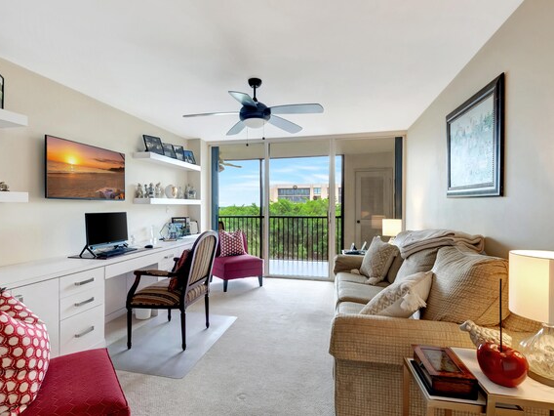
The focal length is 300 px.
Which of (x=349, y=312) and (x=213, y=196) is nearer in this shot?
(x=349, y=312)

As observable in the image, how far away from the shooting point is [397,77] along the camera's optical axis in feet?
8.77

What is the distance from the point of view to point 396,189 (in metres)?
4.78

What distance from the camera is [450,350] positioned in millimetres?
1352

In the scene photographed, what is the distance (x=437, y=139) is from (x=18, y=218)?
3947 millimetres

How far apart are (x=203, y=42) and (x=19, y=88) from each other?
63.3 inches

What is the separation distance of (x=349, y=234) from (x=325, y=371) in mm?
3043

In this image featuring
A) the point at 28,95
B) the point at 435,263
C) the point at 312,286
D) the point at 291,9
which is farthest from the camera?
the point at 312,286

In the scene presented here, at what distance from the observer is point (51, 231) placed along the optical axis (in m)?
2.62

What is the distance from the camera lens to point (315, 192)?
5076 mm

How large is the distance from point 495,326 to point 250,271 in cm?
329

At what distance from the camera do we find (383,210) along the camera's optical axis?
4.90 m

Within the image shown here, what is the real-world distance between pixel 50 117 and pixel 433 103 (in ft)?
12.5

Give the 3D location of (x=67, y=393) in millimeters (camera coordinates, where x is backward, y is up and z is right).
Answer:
(-1212, -774, -876)

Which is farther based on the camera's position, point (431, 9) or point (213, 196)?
point (213, 196)

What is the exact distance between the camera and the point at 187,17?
69.6 inches

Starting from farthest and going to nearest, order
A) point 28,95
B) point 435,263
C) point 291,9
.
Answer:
point 28,95, point 435,263, point 291,9

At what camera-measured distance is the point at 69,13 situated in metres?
1.70

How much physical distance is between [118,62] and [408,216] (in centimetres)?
407

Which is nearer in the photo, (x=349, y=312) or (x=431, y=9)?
(x=431, y=9)

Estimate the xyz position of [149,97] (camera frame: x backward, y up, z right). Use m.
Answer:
(-3.06, 1.16, -1.33)

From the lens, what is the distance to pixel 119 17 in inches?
68.7

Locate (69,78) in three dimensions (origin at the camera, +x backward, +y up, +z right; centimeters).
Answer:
(-258, 115, -184)
